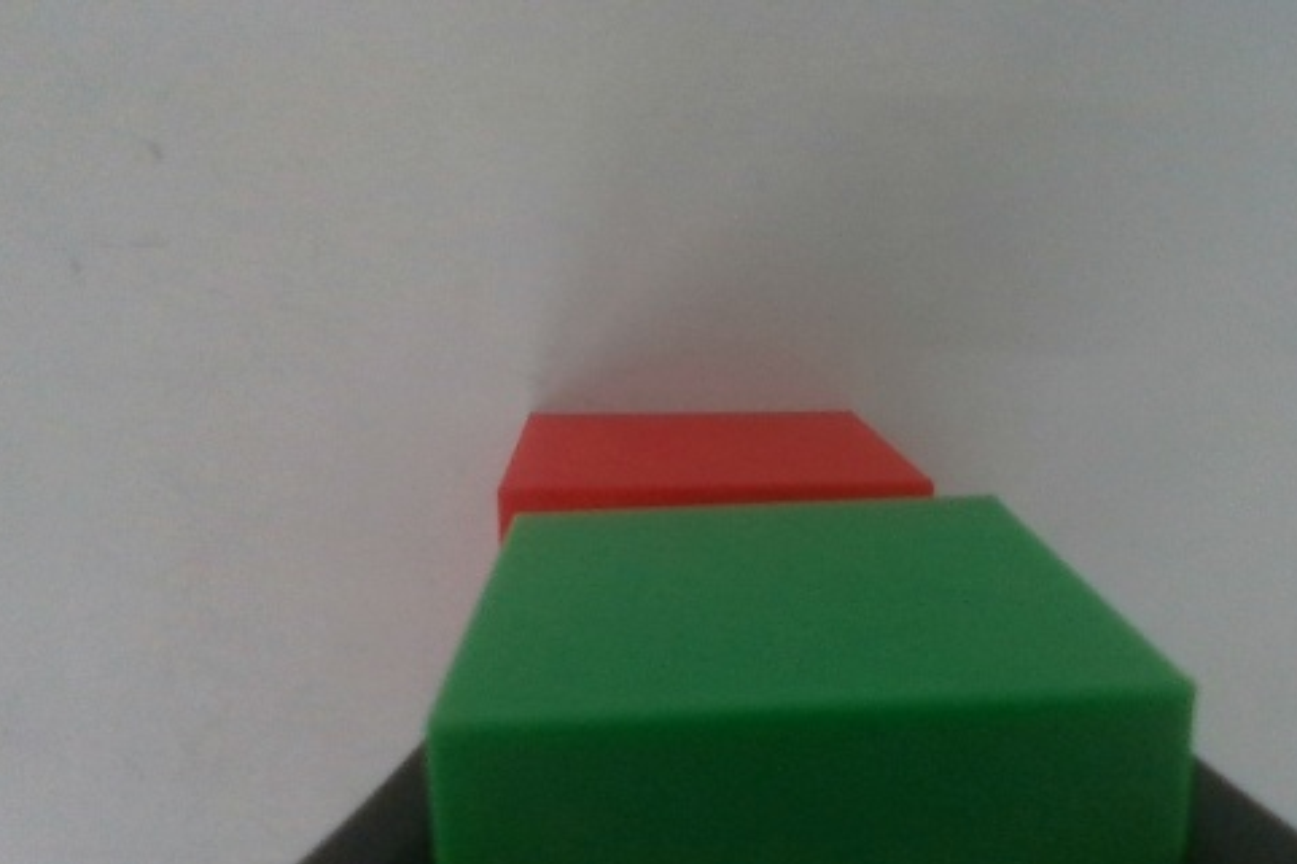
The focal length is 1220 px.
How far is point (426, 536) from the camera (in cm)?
17.3
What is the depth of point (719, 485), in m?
0.14
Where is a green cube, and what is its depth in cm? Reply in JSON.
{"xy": [813, 725], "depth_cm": 8.3}
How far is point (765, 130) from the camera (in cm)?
16.6
